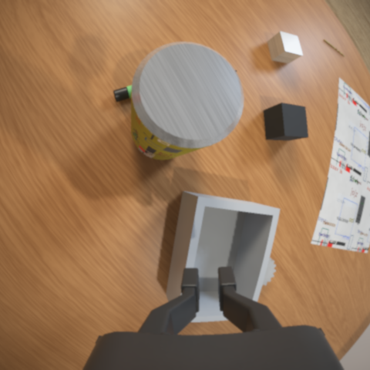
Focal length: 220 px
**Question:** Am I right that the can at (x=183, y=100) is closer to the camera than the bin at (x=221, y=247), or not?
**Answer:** Yes

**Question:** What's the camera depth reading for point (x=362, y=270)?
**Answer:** Roughly 34 cm

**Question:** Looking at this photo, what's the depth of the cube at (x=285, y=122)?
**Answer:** Roughly 22 cm

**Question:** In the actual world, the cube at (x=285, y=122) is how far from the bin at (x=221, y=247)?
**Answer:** Roughly 16 cm

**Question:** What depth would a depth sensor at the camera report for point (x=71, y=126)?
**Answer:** Roughly 21 cm

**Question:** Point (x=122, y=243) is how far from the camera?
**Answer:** Roughly 23 cm

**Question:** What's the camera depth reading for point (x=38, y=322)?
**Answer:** Roughly 20 cm

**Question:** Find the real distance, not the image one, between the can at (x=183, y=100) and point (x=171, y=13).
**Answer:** Roughly 21 cm

